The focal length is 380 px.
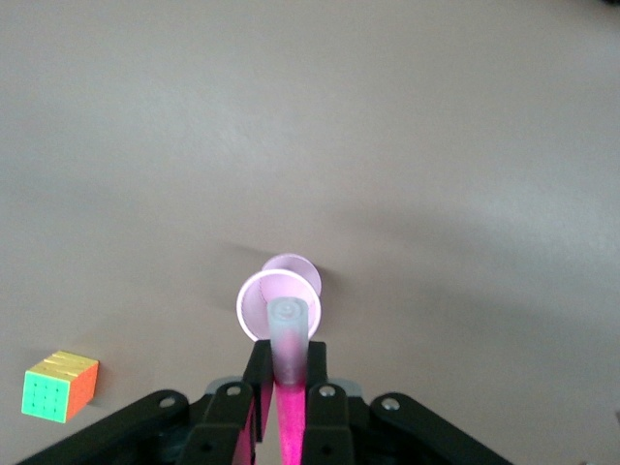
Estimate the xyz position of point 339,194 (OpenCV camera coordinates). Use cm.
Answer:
(3.4, -5.4, 47.6)

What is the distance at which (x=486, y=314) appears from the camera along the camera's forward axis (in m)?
0.489

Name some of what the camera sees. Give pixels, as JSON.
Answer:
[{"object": "pink cup", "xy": [254, 292]}]

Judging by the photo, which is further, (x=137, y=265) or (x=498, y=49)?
(x=137, y=265)

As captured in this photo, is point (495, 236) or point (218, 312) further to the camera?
point (218, 312)

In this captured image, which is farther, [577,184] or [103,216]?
[103,216]

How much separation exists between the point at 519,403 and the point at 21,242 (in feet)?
2.340

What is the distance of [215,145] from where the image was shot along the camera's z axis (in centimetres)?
47.6

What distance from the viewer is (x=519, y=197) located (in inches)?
18.26

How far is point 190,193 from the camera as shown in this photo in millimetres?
487

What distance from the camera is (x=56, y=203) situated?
0.499 m

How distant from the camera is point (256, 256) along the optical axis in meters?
0.494

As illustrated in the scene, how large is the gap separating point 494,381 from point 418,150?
324 mm

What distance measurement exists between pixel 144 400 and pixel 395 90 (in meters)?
0.437

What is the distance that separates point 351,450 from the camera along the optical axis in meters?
0.086

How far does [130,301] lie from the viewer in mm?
513

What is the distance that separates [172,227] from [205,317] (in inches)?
5.09

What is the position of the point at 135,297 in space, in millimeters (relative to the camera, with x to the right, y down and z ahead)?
(-243, 84, 512)
